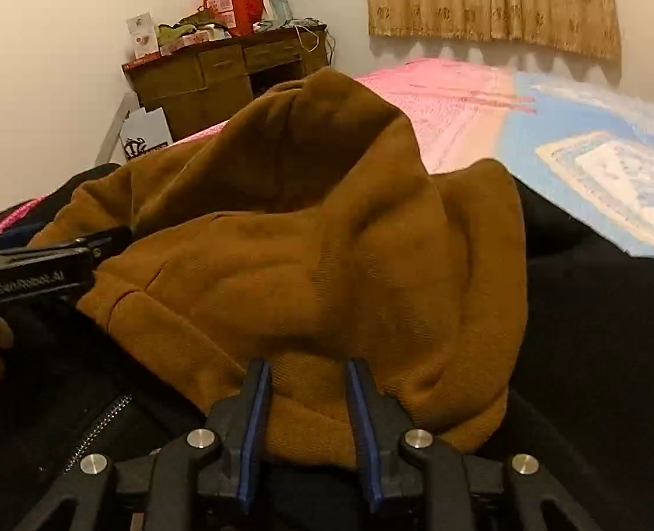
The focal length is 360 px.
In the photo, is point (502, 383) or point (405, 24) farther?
point (405, 24)

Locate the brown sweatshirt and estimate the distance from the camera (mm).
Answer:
(332, 250), 120 mm

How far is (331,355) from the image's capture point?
0.11 m

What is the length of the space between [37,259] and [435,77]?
79.2cm

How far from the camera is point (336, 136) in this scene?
140 mm

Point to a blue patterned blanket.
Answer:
(653, 181)

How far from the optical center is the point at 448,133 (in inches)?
14.18

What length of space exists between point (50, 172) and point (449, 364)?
1.84 m

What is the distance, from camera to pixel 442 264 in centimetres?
11.0

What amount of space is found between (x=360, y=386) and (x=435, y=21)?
80.24 inches

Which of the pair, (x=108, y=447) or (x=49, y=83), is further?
(x=49, y=83)

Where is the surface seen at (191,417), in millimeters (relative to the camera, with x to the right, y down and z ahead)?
(-50, 57, 120)

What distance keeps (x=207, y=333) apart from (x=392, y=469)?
0.262 ft

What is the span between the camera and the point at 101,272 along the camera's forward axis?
148 mm

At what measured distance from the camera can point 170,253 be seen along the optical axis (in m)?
0.14

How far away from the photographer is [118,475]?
0.06m

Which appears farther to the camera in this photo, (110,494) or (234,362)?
(234,362)

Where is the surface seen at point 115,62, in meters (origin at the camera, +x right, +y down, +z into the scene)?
(-1.053, -1.049, 1.376)

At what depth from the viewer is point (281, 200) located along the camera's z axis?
15.6 centimetres
